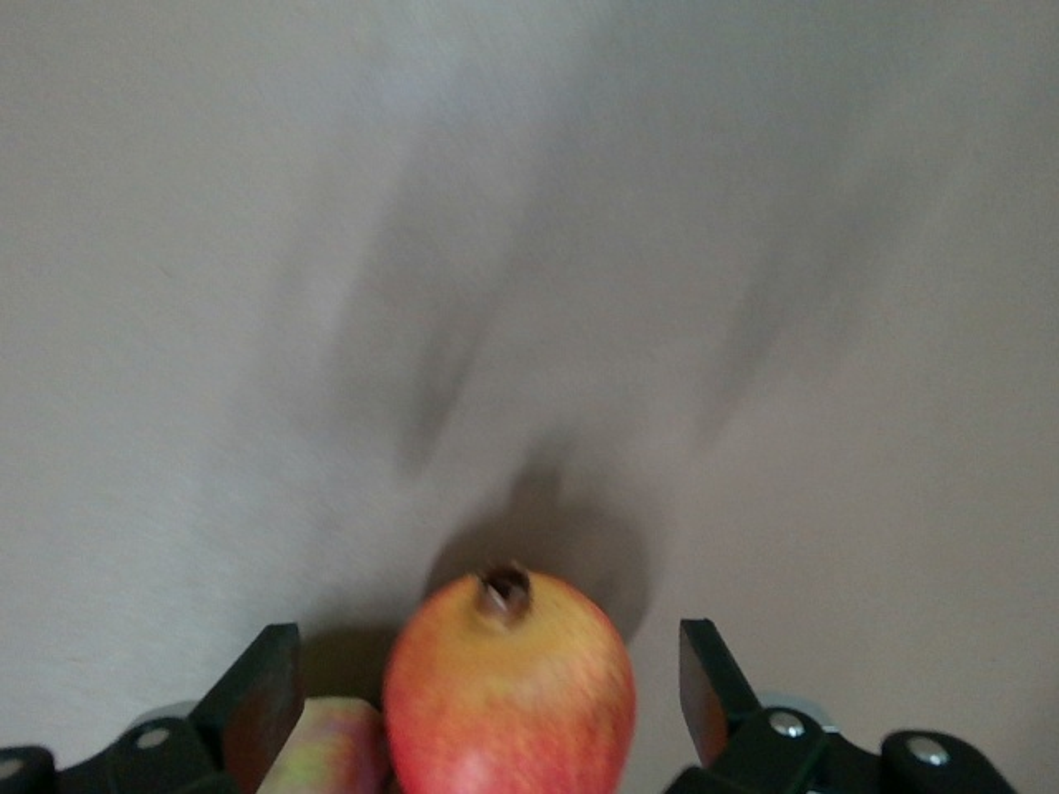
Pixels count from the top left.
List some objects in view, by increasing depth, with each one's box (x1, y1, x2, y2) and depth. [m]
- red yellow apple: [384, 566, 635, 794], 0.162 m
- red yellow apple: [258, 698, 391, 794], 0.189 m

